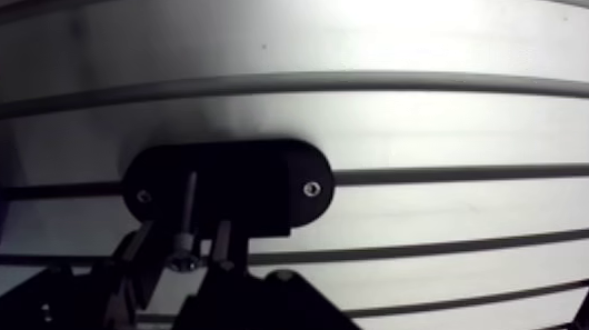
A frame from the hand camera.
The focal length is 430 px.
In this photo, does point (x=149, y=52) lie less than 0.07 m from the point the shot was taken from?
No.
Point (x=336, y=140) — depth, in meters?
0.203 m.
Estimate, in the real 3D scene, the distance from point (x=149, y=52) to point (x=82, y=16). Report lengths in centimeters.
3.7 cm.
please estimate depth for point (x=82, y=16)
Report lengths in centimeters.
16.7 cm.
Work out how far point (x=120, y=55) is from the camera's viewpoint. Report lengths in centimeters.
17.7 cm.
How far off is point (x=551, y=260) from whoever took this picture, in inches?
9.9 in.
